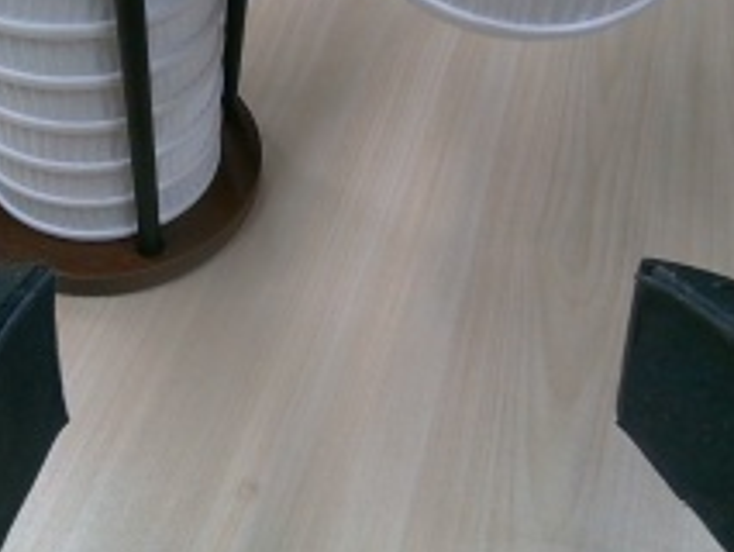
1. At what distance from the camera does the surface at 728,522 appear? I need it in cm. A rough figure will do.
9 centimeters
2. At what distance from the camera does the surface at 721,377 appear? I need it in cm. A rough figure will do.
9 centimeters
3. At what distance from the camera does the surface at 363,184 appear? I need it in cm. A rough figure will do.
27 centimeters
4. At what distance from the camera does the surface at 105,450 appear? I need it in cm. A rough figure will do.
20 centimeters
